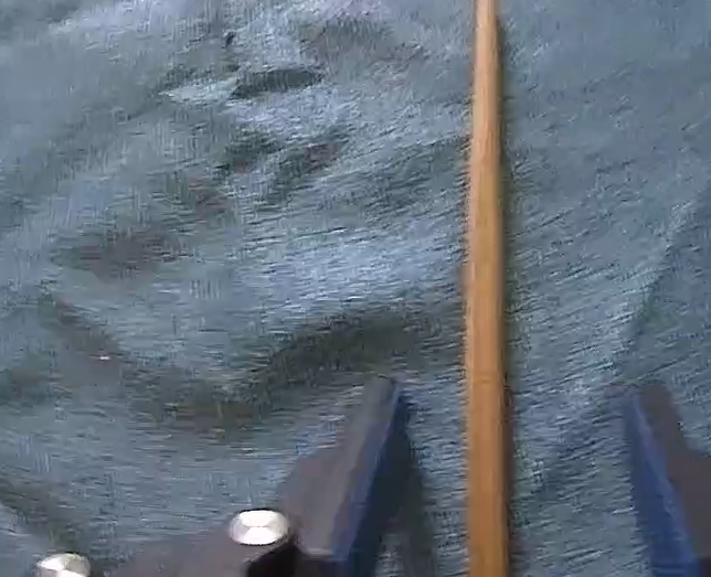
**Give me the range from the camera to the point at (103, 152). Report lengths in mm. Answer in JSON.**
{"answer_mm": 163}

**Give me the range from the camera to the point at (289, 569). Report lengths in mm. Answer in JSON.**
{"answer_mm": 82}

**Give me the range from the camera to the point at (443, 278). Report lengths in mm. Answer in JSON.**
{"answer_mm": 141}

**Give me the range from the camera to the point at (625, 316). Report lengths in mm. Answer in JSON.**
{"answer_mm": 134}

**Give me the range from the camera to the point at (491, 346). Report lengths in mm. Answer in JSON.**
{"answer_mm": 131}

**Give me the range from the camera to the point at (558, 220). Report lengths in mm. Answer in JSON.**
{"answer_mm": 144}

